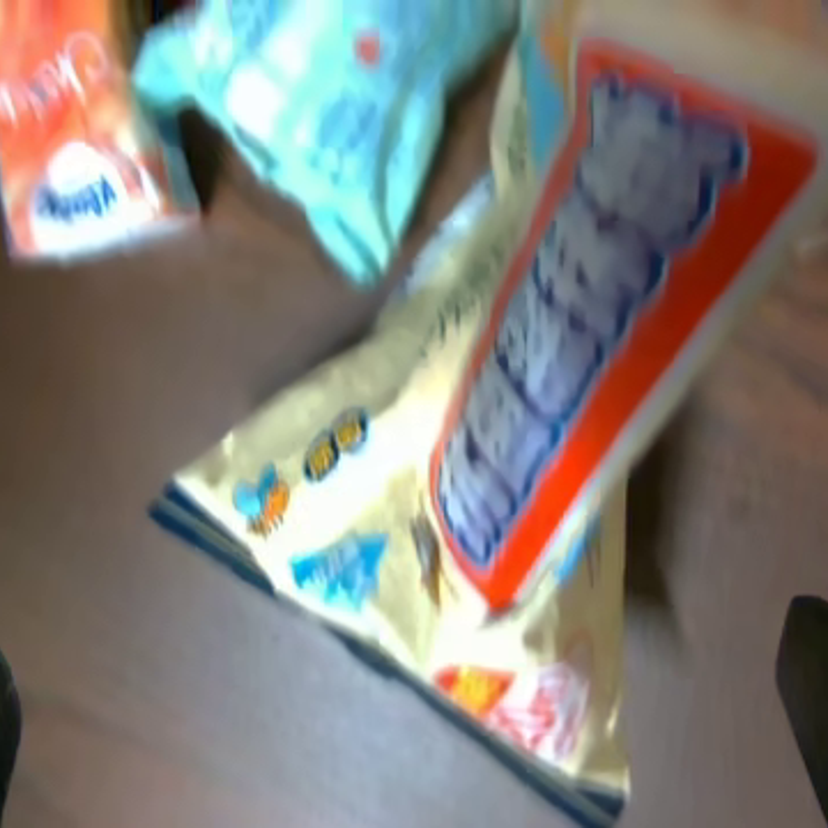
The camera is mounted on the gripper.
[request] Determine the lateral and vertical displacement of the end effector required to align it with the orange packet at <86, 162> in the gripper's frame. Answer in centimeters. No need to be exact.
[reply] left: 8 and up: 5
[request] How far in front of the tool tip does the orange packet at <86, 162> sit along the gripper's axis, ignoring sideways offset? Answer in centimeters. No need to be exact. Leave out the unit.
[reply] 13
